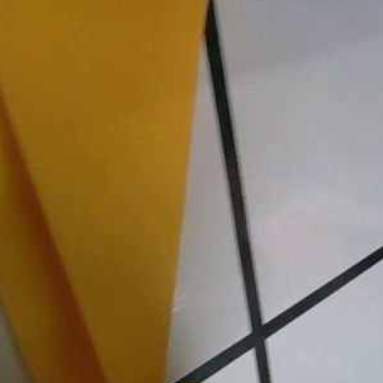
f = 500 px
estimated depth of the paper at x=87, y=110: 3.1 inches
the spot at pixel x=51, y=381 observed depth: 3.2 inches
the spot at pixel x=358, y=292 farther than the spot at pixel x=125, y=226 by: 1.9 inches
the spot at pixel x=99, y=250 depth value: 3.3 inches
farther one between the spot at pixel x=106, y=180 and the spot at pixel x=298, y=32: The spot at pixel x=298, y=32
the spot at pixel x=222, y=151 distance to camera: 3.9 inches
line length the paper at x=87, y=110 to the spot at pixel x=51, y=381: 1.7 inches
